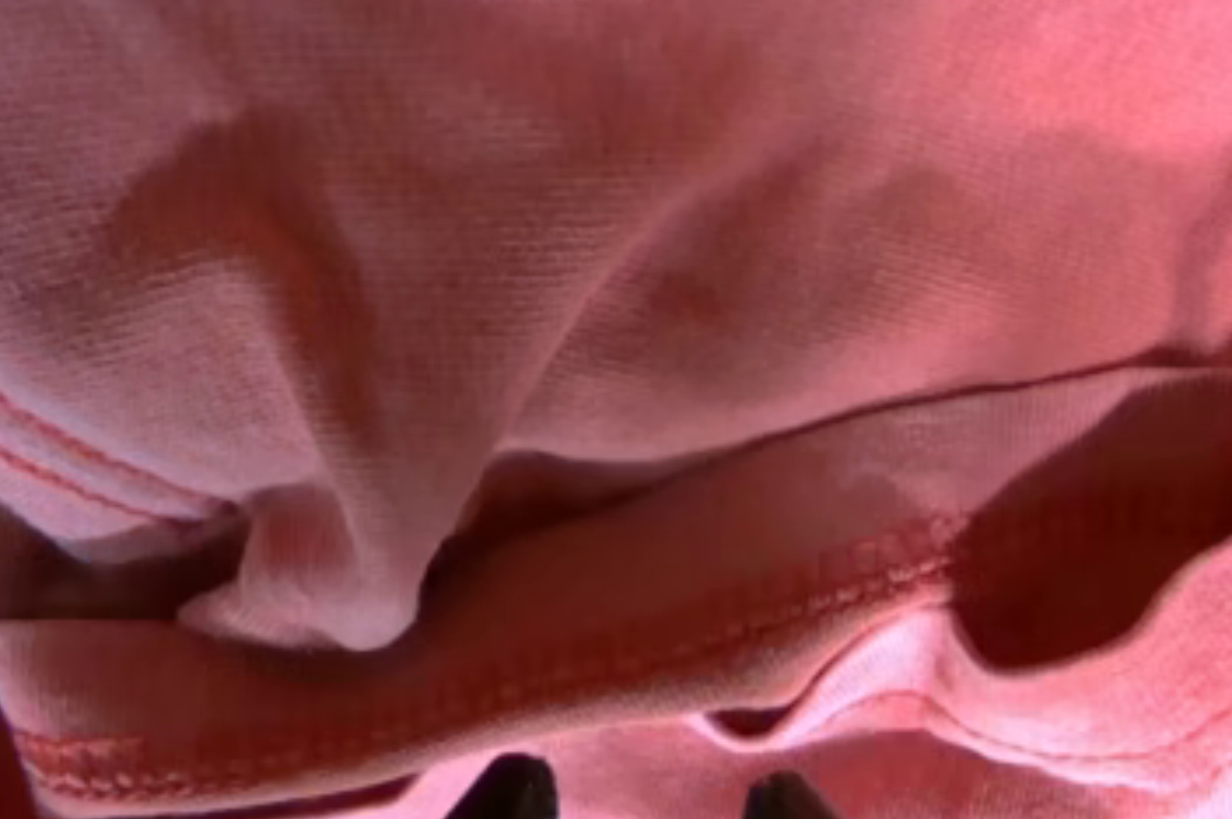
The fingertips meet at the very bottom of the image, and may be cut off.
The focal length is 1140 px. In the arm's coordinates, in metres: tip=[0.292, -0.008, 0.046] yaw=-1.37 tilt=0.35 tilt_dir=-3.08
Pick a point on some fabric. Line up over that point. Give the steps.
Fabric: pixel (873, 285)
Spot straight below the gripper: (655, 637)
Offset right in the picture ≈ 0.018 m
Offset up in the picture ≈ 0.028 m
Picture right, in the arm's axes = (cos(yaw), sin(yaw)) = (cos(-1.37), sin(-1.37)) = (0.199, -0.980)
Picture up, in the arm's axes = (-sin(yaw), cos(yaw)) = (0.980, 0.199)
Move = offset right × picture right + offset up × picture up = 0.018 × (0.199, -0.980) + 0.028 × (0.980, 0.199) = (0.031, -0.012) m
Target = tip + move = (0.292, -0.008) + (0.031, -0.012) = (0.323, -0.020) m
Length of the move = √(0.031² + (-0.012)²) = 0.033 m
Lined up already (within 0.02 m)? 0.033 ≥ 0.02, so no
